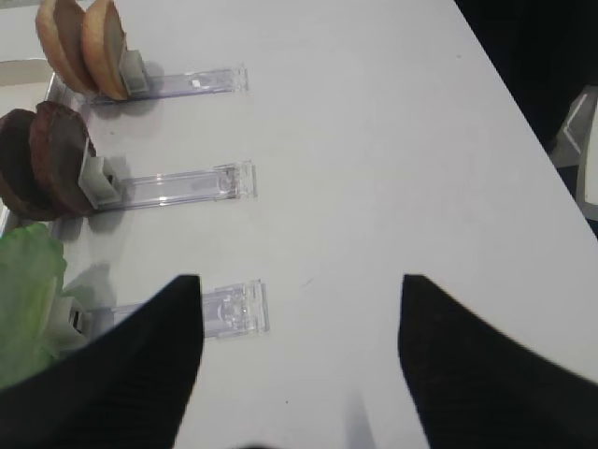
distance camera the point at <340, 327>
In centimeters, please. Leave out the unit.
33.2
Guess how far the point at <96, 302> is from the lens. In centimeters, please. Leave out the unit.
34.9
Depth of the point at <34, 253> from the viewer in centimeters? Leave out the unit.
29.7
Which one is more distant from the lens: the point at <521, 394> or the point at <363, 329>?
point at <363, 329>
